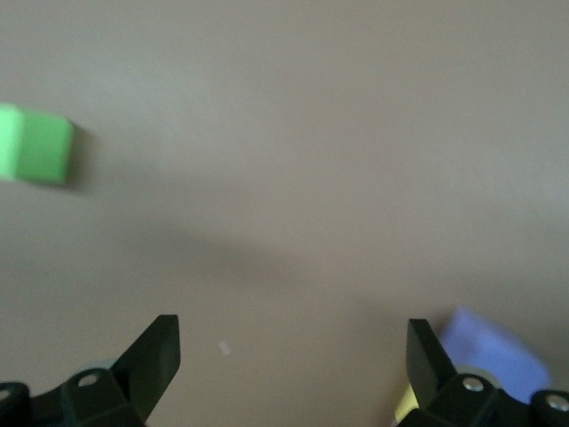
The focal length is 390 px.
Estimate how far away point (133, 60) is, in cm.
38.1
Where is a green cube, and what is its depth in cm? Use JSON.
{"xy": [33, 141], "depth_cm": 34.6}
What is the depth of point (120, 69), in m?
0.382
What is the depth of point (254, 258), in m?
0.375
